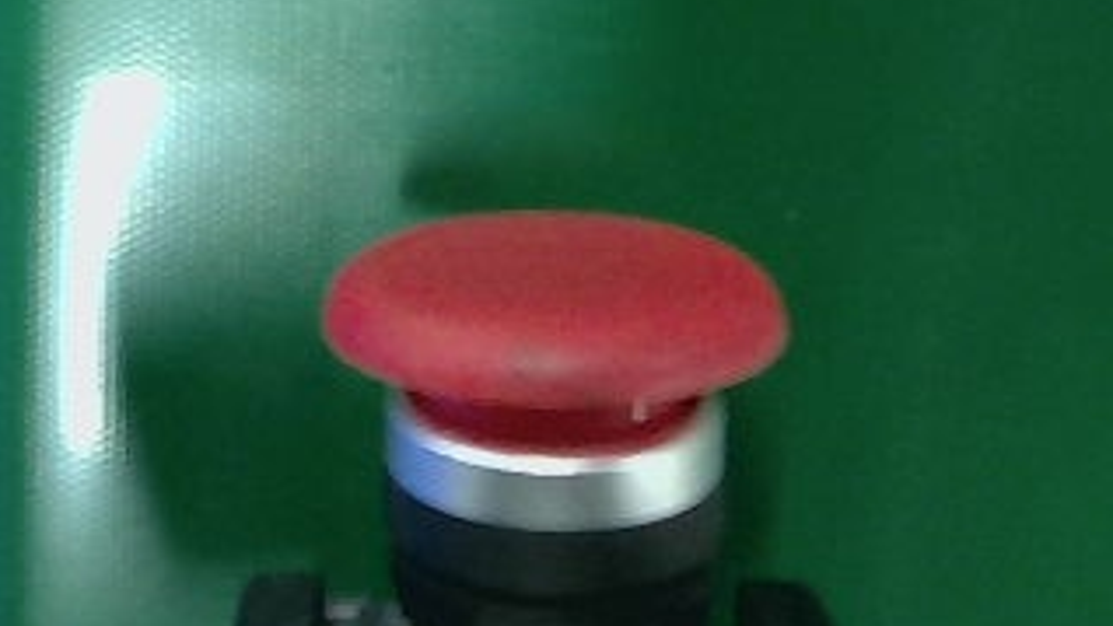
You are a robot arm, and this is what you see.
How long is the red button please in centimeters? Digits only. 4.0
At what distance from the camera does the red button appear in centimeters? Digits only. 13.6
